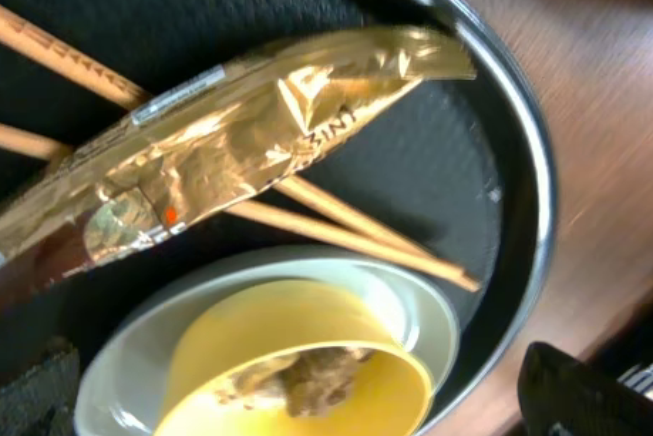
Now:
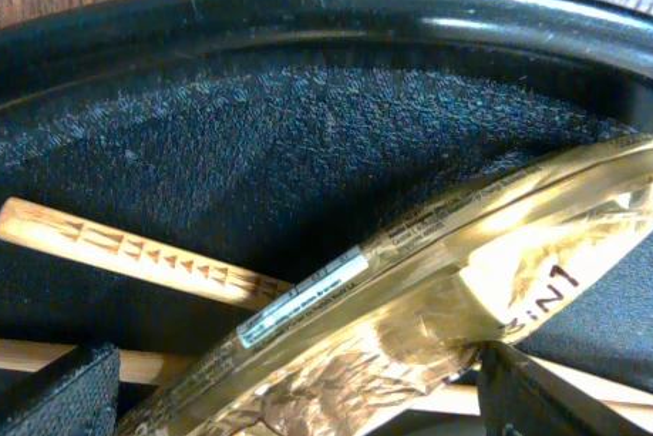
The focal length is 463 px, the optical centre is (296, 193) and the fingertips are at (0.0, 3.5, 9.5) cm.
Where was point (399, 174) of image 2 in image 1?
[253, 38]
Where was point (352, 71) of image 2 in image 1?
out of view
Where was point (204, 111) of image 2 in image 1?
out of view
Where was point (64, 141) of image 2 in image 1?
out of view
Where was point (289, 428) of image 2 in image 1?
[157, 196]
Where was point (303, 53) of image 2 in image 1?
out of view
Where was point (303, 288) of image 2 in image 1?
[181, 88]
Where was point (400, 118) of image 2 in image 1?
out of view
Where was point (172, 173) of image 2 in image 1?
[96, 3]
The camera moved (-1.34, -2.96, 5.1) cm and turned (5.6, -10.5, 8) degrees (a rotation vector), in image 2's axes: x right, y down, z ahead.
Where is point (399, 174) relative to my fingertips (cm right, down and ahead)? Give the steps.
Same point in image 1: (253, 38)
Lens distortion: small
With the camera's turn undone = (253, 38) rotated by (-5.6, 10.5, -8) degrees = (320, 89)
Parallax in y = 89 - 174 = -85 px
Pixels from centre = 89 - 193 = -104 px
Depth = (focal length × move down - pixels from centre × move ahead) / parallax = (463 × (-2.96) - (-104) × 5.1) / (-85) = (-1370.48 - (-530.4)) / (-85) = -840.08 / (-85) = 9.9 cm
Right of the camera = (x - centre x) × depth / focal length = (399 - 296) × 9.9 / 463 = 2.2 cm
Down from the camera = (y - centre y) × depth / focal length = (174 - 193) × 9.9 / 463 = -0.4 cm
Offset = (right, down, depth) - fingertips = (2.2, -0.4, 9.9) - (0.0, 3.5, 9.5) = (2.2, -3.9, 0.4) cm
If I closed now, would that point be between the fingertips? no
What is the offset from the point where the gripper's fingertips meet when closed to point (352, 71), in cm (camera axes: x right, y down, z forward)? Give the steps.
Same point in image 1: out of view, so can't triangulate
Depth by eye ≈ 8.4 cm
Right of the camera = (x - centre x) × depth / focal length = (352 - 296) × 8.4 / 463 = 1.0 cm
Down from the camera = (y - centre y) × depth / focal length = (71 - 193) × 8.4 / 463 = -2.2 cm
Offset = (right, down, depth) - fingertips = (1.0, -2.2, 8.4) - (0.0, 3.5, 9.5) = (1.0, -5.7, -1.1) cm
If I closed now, would that point be between the fingertips? no
